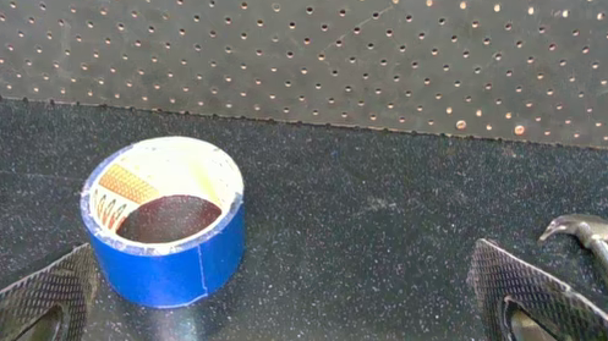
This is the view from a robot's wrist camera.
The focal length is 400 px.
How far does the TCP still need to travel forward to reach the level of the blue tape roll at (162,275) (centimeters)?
5.8 centimeters
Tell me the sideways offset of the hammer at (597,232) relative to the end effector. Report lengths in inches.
right: 7.7 inches
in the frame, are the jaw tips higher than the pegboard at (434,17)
nope
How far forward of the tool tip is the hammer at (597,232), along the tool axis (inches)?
4.8 inches
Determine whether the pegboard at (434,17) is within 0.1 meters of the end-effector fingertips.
nope
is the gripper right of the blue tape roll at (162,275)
yep
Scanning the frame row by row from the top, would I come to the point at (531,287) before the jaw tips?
nope
